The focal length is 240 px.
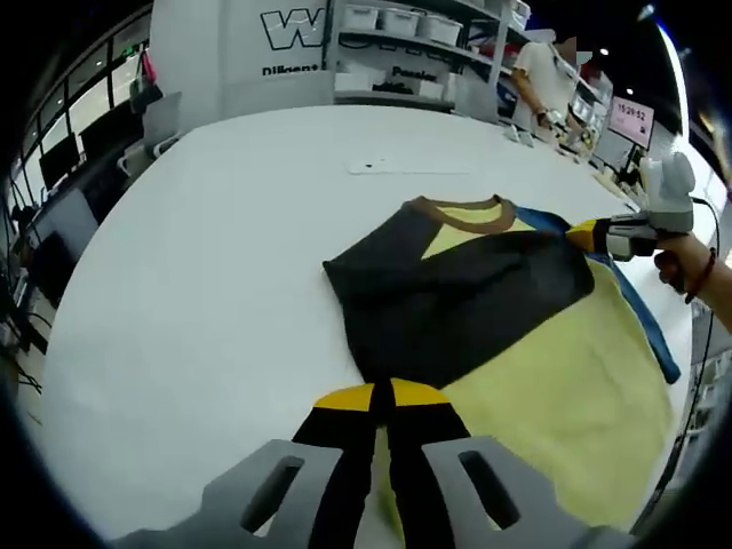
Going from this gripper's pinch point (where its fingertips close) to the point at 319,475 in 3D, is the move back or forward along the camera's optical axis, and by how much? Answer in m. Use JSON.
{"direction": "back", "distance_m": 0.078}

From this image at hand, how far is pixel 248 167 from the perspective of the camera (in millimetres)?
305

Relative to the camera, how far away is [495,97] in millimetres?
1544

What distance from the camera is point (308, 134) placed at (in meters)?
0.423

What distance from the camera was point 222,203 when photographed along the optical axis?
23.9 centimetres

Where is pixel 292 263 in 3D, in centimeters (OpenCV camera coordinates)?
(-6.3, -0.9, 18.5)

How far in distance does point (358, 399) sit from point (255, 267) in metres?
0.140

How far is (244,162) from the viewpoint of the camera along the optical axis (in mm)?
319

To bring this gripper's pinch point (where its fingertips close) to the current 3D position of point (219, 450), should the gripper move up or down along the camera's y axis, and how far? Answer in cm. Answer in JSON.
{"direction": "down", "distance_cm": 4.8}

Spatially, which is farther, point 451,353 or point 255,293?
point 255,293

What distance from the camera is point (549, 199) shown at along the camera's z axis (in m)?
0.349

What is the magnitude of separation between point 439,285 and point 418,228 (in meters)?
0.074

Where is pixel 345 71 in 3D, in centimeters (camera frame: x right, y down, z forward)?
(-21.4, -167.6, 147.3)

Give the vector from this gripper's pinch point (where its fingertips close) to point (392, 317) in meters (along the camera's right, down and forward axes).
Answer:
(0.015, -0.025, 0.021)

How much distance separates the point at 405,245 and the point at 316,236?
0.078 m

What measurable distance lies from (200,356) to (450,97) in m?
2.418

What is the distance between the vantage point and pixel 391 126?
50.9 centimetres

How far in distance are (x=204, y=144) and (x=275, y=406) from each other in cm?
59.7

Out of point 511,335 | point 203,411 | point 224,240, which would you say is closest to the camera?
point 203,411

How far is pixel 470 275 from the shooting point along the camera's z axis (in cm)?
17.4

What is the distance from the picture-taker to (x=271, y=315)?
15.3 centimetres

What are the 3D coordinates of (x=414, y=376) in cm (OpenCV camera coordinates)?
(2.3, 5.6, 12.4)

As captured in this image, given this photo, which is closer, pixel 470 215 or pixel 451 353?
pixel 451 353

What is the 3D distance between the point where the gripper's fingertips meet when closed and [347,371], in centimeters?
1.6

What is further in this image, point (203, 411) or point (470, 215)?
point (470, 215)

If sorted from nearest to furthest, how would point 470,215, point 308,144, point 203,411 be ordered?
point 203,411 → point 470,215 → point 308,144

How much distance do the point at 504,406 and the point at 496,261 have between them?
121 millimetres
